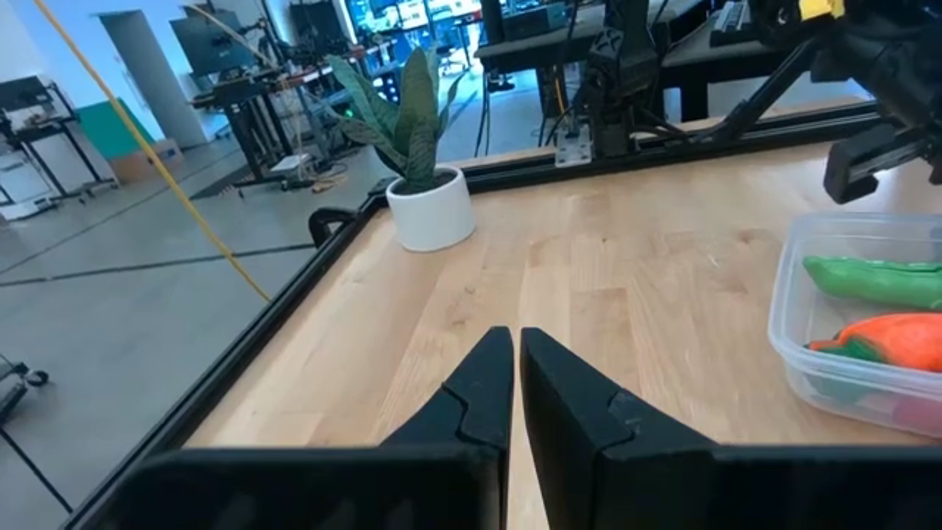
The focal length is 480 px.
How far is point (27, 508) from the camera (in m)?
1.488
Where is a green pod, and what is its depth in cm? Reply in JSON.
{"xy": [885, 281], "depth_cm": 31.2}
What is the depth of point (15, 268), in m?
3.803
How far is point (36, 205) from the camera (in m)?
4.816
